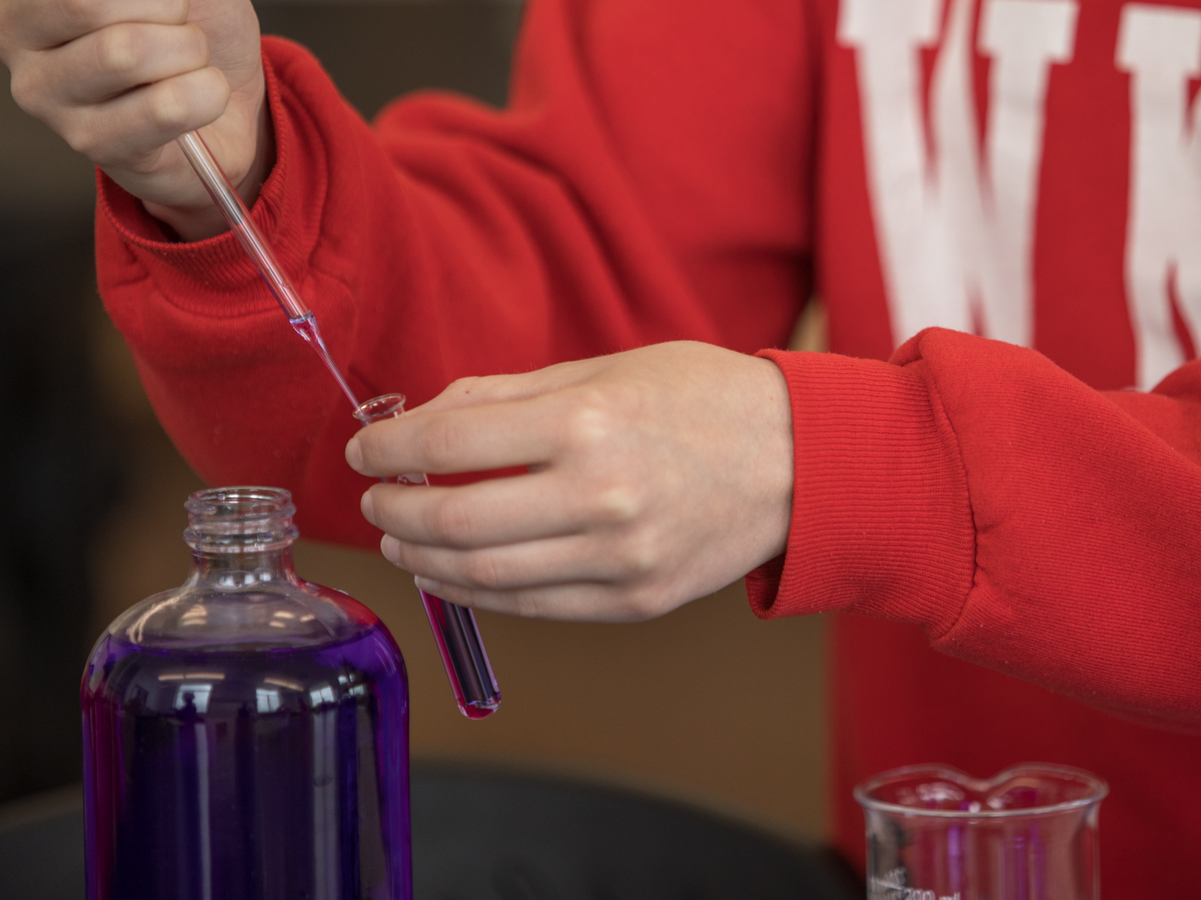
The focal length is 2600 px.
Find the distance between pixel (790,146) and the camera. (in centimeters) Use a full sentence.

Looking through the camera, pixel (790,146) is about 129.3 centimetres away.

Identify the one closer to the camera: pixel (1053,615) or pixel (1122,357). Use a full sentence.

For pixel (1053,615) versus pixel (1122,357), closer to the camera is pixel (1053,615).

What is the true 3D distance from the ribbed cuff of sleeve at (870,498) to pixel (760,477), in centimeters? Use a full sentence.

In the real scene, the ribbed cuff of sleeve at (870,498) and pixel (760,477) are separated by 4.0 centimetres, point to point.

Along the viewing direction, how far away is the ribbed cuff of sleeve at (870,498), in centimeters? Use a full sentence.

In this image, the depth of the ribbed cuff of sleeve at (870,498) is roughly 88.3 centimetres.

